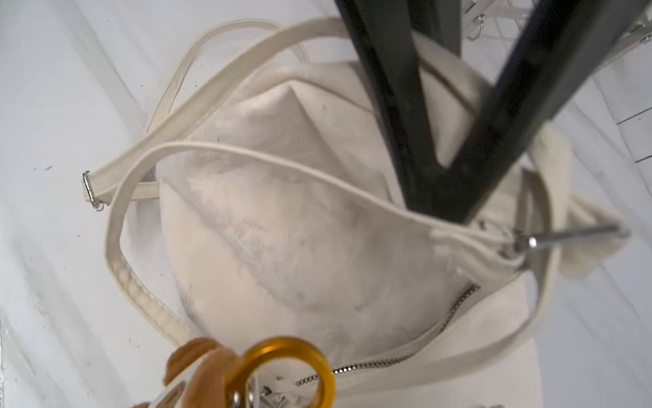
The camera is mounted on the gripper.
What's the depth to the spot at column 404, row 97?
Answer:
4.2 inches.
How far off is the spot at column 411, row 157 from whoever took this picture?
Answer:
4.4 inches.
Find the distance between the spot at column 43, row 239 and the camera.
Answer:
10.2 inches.
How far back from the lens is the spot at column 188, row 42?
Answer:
14.6 inches.
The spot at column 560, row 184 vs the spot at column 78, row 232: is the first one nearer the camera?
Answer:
Yes.
